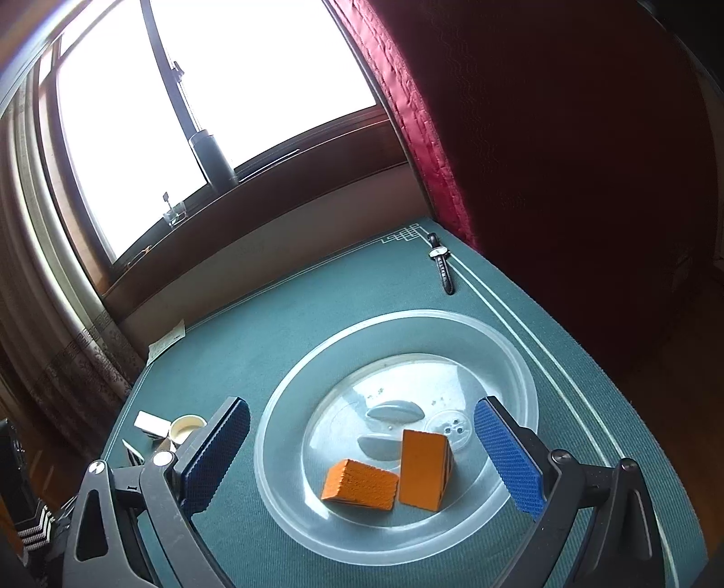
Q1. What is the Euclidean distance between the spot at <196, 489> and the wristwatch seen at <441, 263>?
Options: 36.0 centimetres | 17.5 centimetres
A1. 36.0 centimetres

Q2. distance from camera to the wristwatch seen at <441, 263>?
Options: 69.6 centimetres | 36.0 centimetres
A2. 36.0 centimetres

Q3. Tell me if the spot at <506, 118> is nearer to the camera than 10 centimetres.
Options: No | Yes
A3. No

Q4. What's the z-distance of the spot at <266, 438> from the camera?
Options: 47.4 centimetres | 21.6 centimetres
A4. 21.6 centimetres

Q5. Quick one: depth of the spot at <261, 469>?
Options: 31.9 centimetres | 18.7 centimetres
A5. 18.7 centimetres

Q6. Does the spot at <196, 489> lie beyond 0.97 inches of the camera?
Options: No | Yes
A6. Yes

